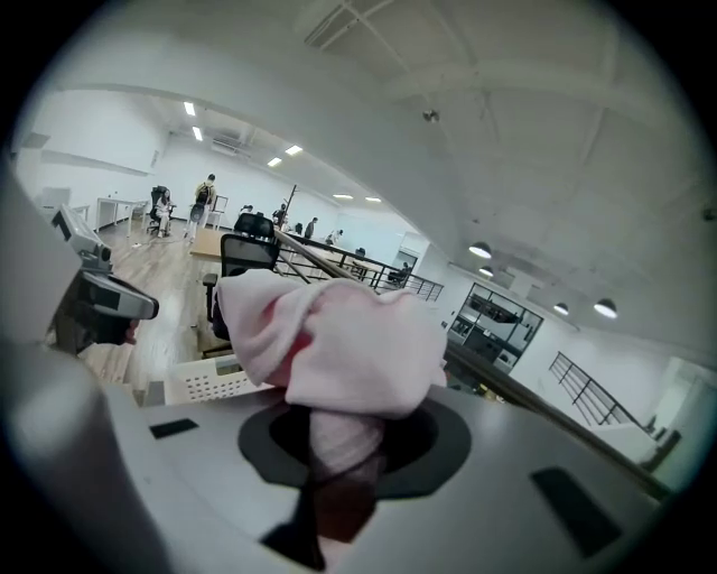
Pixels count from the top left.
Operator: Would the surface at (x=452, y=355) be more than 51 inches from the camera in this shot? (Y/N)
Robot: N.
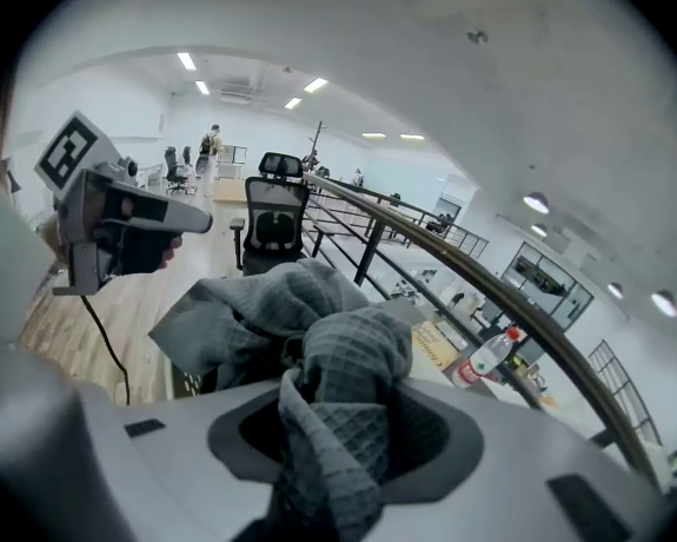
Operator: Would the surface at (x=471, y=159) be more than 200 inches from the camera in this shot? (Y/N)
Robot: N.
